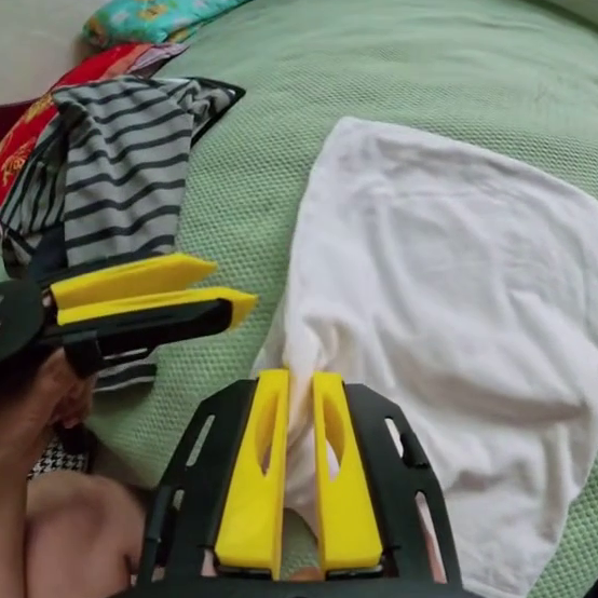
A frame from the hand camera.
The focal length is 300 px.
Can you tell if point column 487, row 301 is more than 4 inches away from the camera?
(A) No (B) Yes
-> B
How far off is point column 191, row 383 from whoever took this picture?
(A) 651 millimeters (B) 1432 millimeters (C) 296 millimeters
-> C
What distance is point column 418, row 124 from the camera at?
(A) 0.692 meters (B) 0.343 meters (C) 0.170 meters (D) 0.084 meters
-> B
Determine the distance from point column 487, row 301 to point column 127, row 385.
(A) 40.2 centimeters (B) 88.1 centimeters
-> A
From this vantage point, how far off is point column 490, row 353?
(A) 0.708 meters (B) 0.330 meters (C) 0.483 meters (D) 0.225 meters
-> D
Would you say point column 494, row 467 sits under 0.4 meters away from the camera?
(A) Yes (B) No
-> A
